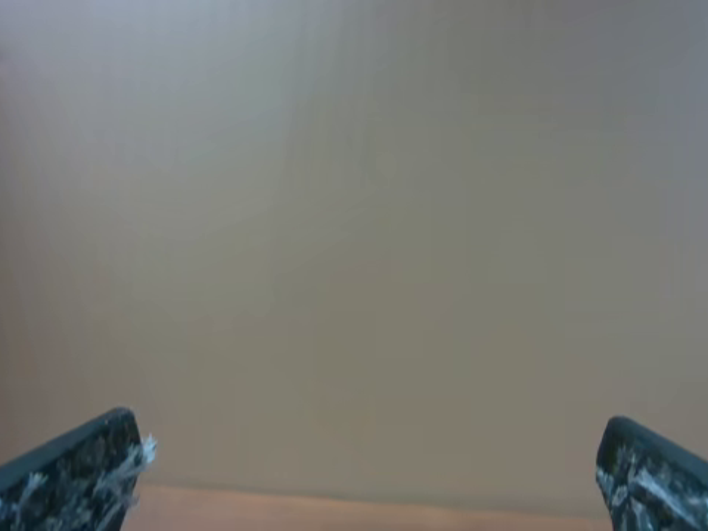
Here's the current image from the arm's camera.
Q: Can you see the plain beige wall? True or false?
A: True.
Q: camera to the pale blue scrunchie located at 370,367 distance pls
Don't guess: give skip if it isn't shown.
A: skip
Q: Estimate how far from the lens the spot at 536,217 is.
A: Close to 0.613 meters.
Q: From where this photo was taken, how far away is the spot at 34,273?
A: 0.636 meters.
